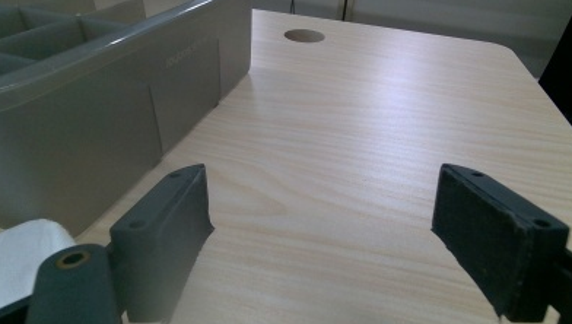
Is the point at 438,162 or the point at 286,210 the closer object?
the point at 286,210

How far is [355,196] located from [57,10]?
11.80 inches

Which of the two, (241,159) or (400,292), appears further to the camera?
(241,159)

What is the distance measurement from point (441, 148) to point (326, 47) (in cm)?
19.5

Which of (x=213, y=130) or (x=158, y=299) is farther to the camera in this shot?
(x=213, y=130)

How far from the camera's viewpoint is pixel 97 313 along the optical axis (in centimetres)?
4.7

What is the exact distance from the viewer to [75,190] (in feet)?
0.443

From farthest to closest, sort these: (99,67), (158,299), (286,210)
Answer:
(286,210) > (99,67) > (158,299)

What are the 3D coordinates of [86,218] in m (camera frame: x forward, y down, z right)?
(0.146, 0.026, -0.091)

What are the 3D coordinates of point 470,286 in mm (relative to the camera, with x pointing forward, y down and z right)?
(135, 54, 81)

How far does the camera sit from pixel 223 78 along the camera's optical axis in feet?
0.789

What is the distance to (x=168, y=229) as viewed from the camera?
0.228 feet

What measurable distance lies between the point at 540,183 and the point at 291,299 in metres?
0.173

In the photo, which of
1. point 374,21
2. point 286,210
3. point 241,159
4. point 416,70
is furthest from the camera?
point 374,21

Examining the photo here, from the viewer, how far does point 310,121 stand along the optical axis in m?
0.231

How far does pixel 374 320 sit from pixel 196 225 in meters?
0.082

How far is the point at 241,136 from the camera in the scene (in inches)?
8.42

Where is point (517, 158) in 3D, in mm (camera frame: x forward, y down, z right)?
(210, -2, 157)

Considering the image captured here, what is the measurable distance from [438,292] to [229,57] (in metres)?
0.203

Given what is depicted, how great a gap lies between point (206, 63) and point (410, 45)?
268 mm

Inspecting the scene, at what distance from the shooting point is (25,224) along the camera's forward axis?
0.126 m

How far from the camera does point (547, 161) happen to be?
0.685ft

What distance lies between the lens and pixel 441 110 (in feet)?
0.836
